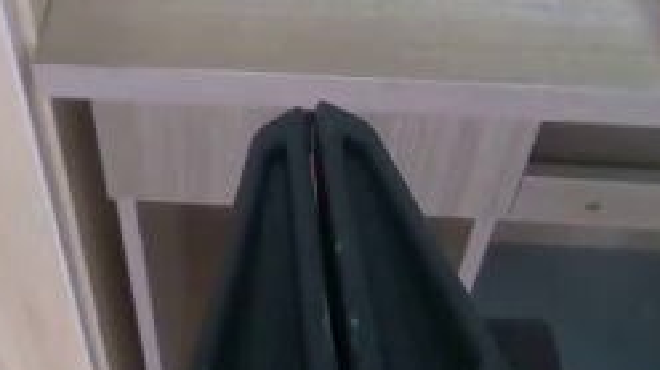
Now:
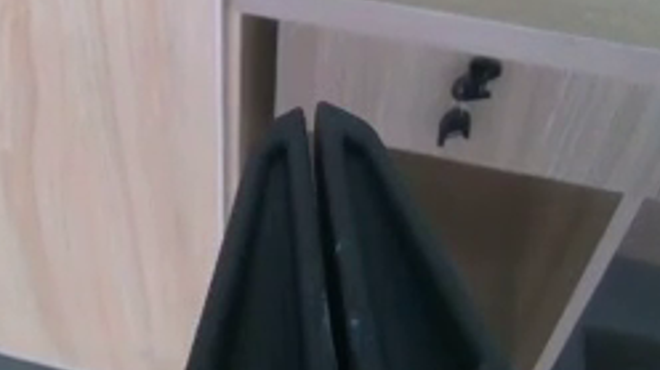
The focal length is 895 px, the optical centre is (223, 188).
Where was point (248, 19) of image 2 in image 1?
[58, 103]
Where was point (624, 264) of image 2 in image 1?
[498, 252]
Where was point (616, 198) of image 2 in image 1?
[468, 223]
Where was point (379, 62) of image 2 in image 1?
[206, 125]
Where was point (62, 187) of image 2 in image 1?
out of view
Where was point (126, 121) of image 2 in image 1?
out of view
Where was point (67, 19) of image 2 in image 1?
out of view
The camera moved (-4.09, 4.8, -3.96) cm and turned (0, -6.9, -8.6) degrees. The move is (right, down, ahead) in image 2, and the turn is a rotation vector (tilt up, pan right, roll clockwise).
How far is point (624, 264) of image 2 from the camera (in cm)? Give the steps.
Same point in image 1: (498, 252)
Lens distortion: small
Corrected for the turn = (498, 252) rotated by (0, 6.9, 8.6) degrees = (607, 305)
Parallax in y = 305 - 264 = 41 px
Pixels from centre = 305 - 188 = 117 px
Depth = (focal length * move down - pixels from centre * move ahead) / parallax = (895 * 4.8 - 117 * (-3.96)) / 41 = (4296 - (-463.32)) / 41 = 4759.32 / 41 = 116.1 cm
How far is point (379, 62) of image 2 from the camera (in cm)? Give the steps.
Same point in image 1: (206, 125)
Lens distortion: small
Corrected for the turn = (206, 125) rotated by (0, 6.9, 8.6) degrees = (323, 131)
Parallax in y = 131 - 62 = 69 px
Pixels from centre = 131 - 188 = -57 px
Depth = (focal length * move down - pixels from centre * move ahead) / parallax = (895 * 4.8 - (-57) * (-3.96)) / 69 = (4296 - 225.72) / 69 = 4070.28 / 69 = 59.0 cm
